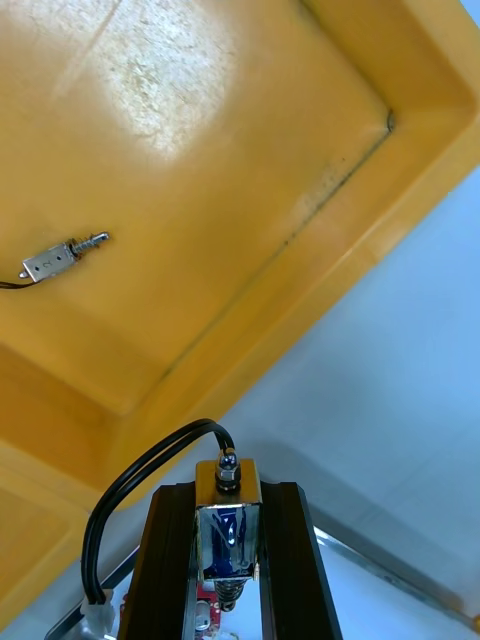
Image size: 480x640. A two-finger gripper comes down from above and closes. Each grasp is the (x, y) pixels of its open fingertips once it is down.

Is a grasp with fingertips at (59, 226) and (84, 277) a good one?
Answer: Yes

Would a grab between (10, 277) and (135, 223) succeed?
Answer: Yes

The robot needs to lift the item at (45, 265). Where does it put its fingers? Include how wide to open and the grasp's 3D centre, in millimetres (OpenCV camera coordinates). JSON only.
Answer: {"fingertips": [[56, 224], [87, 278]], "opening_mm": 37, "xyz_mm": [-96, -36, 239]}

